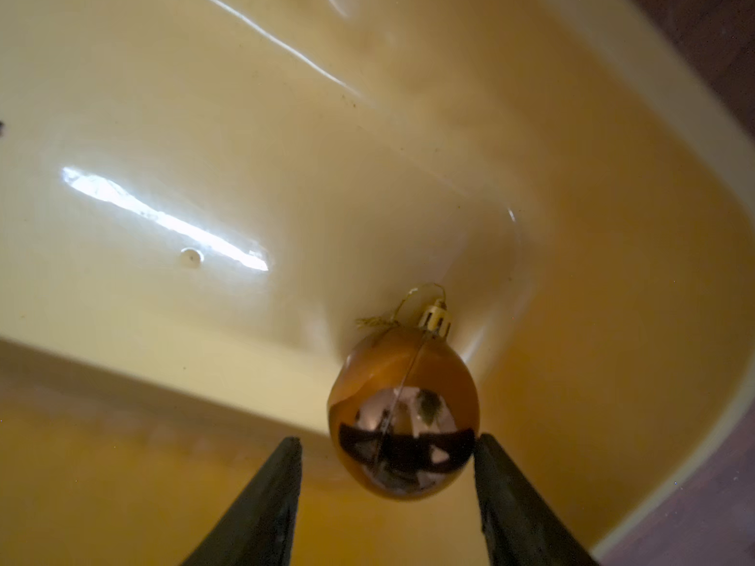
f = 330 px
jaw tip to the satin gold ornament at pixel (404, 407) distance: 2 centimeters
